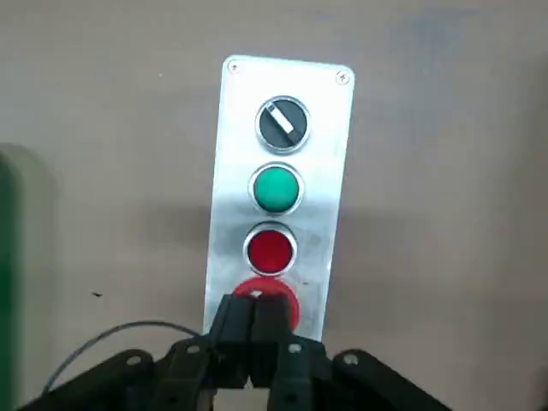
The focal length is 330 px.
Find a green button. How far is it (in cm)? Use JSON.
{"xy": [277, 187], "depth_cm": 17.3}
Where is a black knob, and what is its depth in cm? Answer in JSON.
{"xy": [282, 124], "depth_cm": 16.0}
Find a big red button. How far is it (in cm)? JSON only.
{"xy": [271, 286], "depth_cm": 17.5}
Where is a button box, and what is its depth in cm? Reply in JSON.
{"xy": [330, 171], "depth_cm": 18.1}
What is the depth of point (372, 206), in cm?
25.0
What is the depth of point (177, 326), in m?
0.266
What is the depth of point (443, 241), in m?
0.252
